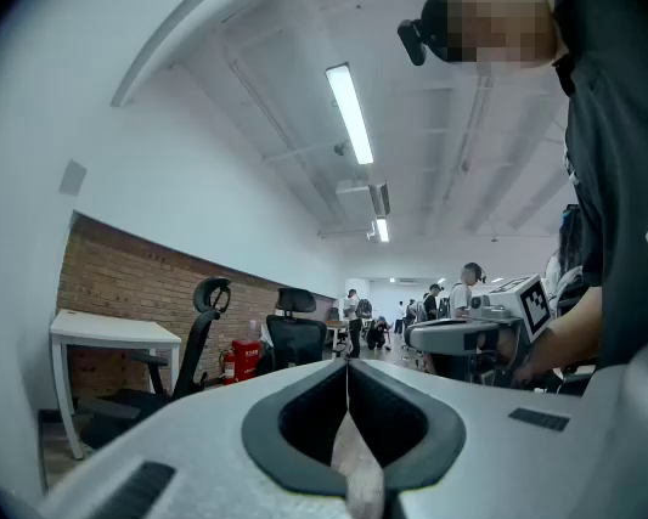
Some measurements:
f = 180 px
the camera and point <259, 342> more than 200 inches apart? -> nope
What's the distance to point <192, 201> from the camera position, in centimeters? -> approximately 168.4 centimeters
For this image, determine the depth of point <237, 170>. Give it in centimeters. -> approximately 221.5 centimeters
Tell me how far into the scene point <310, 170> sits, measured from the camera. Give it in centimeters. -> approximately 298.4 centimeters
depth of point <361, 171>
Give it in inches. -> approximately 115.6 inches
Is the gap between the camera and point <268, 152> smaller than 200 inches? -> yep
